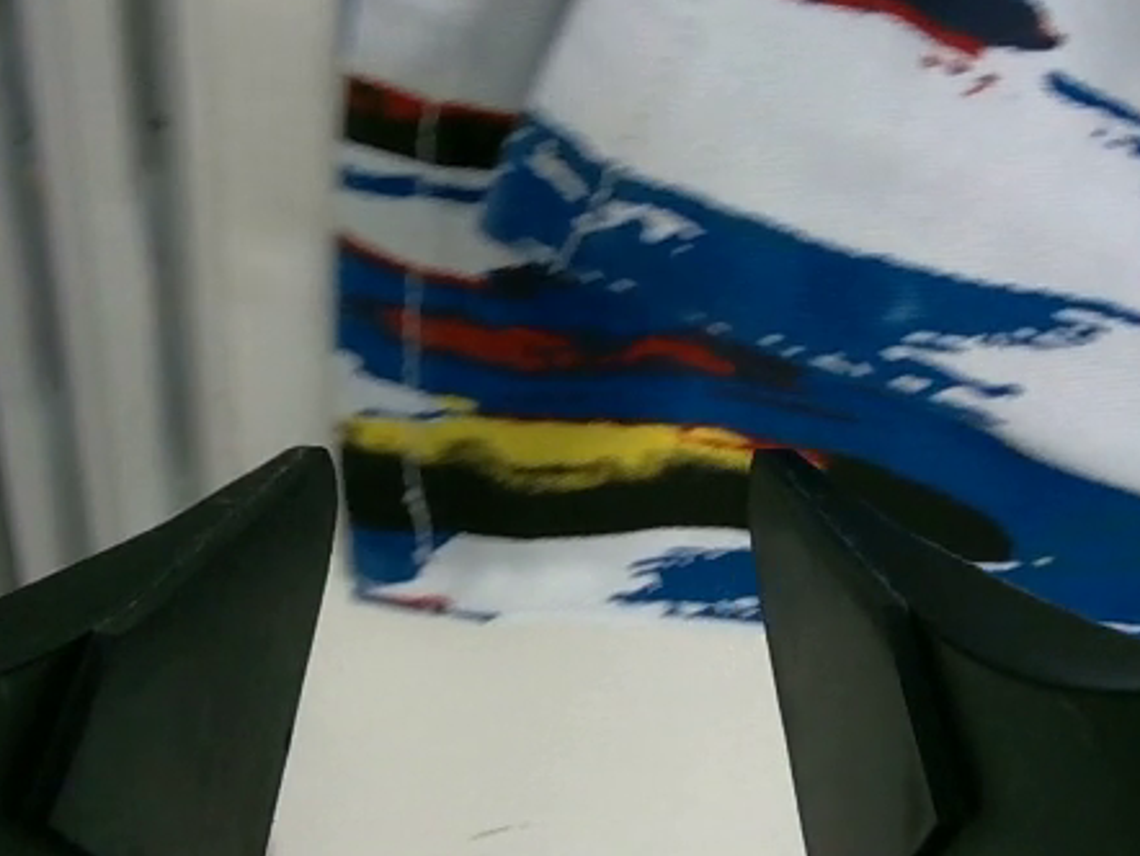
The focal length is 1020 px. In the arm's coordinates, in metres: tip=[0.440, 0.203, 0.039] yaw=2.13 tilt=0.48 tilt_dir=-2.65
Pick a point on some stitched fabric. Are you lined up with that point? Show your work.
Stitched fabric: pixel (950, 150)
Going straight down, the gripper lands at: (525, 373)
Offset right in the image ≈ 0.068 m
Offset up in the image ≈ 0.039 m
Image right, in the arm's axes = (cos(yaw), sin(yaw)) = (cos(2.13), sin(2.13)) = (-0.531, 0.848)
Image up, in the arm's axes = (-sin(yaw), cos(yaw)) = (-0.848, -0.531)
Move = offset right × image right + offset up × image up = 0.068 × (-0.531, 0.848) + 0.039 × (-0.848, -0.531) = (-0.069, 0.037) m
Target = tip + move = (0.440, 0.203) + (-0.069, 0.037) = (0.371, 0.240) m
Distance to move = √((-0.069)² + 0.037²) = 0.078 m
Lined up (within 0.02 m)? 0.078 ≥ 0.02, so no
